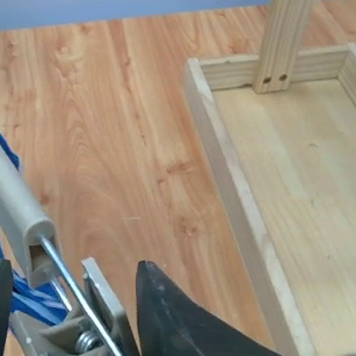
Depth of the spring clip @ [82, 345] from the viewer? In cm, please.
About 12.2 cm.

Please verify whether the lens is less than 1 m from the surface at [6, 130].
Yep

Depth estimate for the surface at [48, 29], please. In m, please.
Its depth is about 0.781 m.

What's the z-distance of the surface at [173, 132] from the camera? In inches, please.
The surface at [173, 132] sits about 26.2 in away.

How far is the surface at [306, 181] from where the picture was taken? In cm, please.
Around 63.1 cm.

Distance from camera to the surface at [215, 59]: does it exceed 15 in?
Yep

